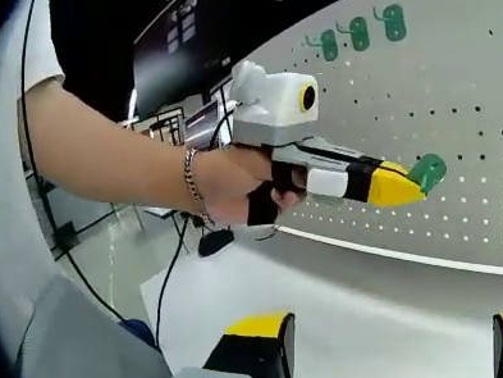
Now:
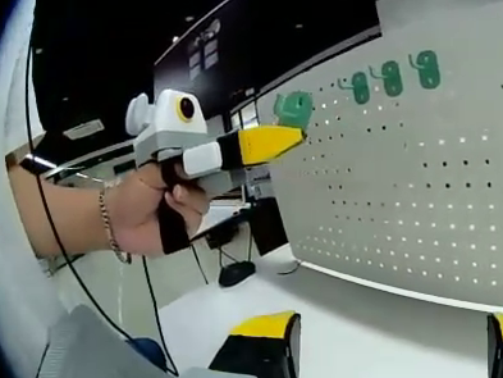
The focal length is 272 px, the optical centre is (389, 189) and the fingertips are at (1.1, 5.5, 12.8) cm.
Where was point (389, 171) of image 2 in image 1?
[358, 126]
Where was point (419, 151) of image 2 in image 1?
[385, 104]
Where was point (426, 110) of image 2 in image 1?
[393, 63]
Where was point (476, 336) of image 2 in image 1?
[465, 297]
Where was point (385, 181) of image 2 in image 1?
[355, 137]
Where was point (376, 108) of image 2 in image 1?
[344, 63]
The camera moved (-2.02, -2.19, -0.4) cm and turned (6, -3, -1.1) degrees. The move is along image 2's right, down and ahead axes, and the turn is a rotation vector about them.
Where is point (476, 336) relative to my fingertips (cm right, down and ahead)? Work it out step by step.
Same point in image 1: (465, 297)
Lens distortion: too large to triangulate
Estimated depth ≈ 28.9 cm
Right of the camera ≈ 10.9 cm
Down from the camera ≈ 18.2 cm
From the fingertips = (right, down, depth) - fingertips = (10.9, 18.2, 28.9) - (1.1, 5.5, 12.8) = (9.8, 12.7, 16.1) cm
Would closing now pinch that exact spot? no
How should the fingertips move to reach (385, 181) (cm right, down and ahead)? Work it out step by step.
Same point in image 1: (355, 137)
Lens distortion: small
Without the rotation = (355, 137) rotated by (-6, 3, 1.1) degrees = (370, 166)
Shift in x = 370 - 385 = -15 px
Pixels from centre = 370 - 389 = -19 px
Depth = (focal length · move right - pixels from centre · move ahead) / shift = (272 · (-2.02) - (-19) · (-0.4)) / (-15) = (-549.44 - 7.6) / (-15) = -557.04 / (-15) = 37.1 cm
Right of the camera ≈ -0.4 cm
Down from the camera ≈ -1.2 cm
From the fingertips = (right, down, depth) - fingertips = (-0.4, -1.2, 37.1) - (1.1, 5.5, 12.8) = (-1.5, -6.7, 24.3) cm
Would closing now pinch that exact spot? no
